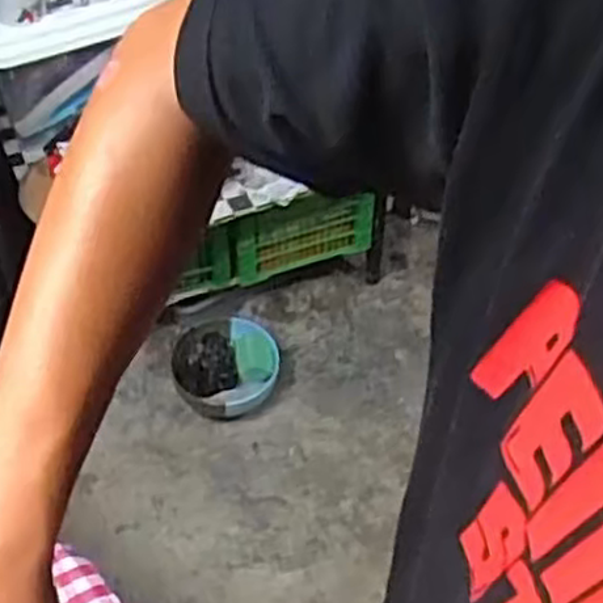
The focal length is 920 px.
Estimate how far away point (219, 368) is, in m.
1.736
